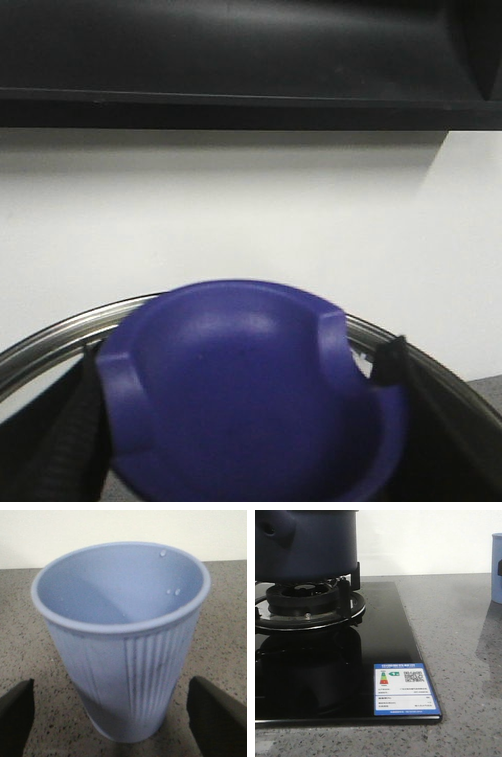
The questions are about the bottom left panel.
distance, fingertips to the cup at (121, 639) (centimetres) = 3
